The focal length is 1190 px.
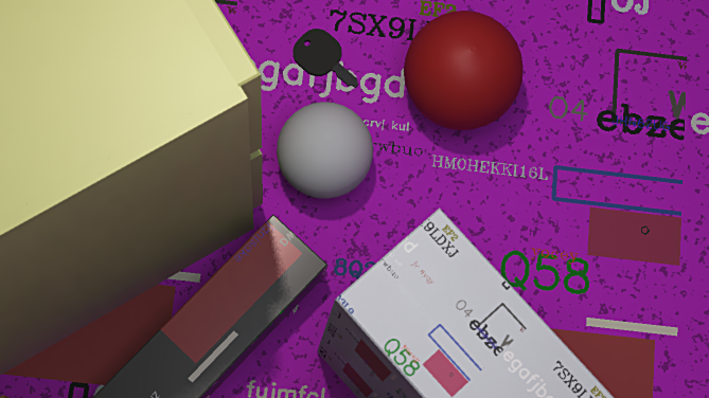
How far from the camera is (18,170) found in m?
0.467

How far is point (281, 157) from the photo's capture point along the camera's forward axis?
0.685 metres

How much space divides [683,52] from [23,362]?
44.9 cm

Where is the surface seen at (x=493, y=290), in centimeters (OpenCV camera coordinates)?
(6.0, 4.0, 51.7)

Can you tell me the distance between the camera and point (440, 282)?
1.695 ft

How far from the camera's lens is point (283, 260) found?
67.2 centimetres

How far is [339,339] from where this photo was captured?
585mm

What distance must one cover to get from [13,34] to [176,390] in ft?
0.802

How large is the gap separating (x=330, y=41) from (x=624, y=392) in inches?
10.96

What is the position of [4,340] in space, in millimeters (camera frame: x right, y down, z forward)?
(-181, 73, 613)

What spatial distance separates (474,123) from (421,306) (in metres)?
0.208

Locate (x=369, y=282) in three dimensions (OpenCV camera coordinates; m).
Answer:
(0.006, 0.036, 0.514)

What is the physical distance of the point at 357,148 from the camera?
2.222ft

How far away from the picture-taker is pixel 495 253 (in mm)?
720

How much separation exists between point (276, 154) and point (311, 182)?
55 mm

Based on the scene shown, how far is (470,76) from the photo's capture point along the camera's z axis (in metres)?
0.674

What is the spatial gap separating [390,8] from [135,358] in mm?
272

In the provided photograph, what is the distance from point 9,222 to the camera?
46.1cm
